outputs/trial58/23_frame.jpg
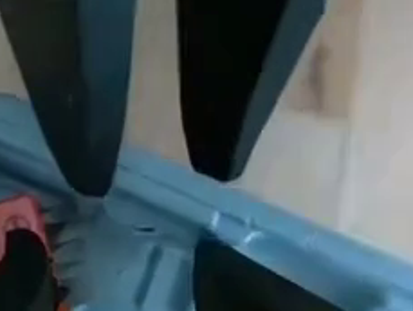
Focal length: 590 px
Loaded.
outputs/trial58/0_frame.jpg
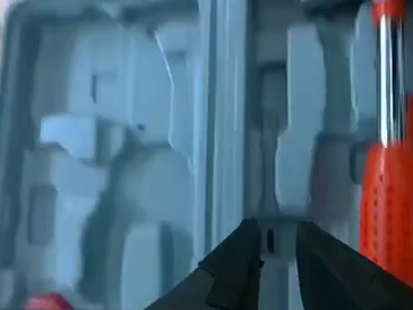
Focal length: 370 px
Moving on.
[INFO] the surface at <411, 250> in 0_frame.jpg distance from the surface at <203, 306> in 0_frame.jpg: 9 cm
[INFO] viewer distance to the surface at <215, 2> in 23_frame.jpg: 12 cm
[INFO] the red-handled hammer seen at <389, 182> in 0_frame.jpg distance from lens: 13 cm
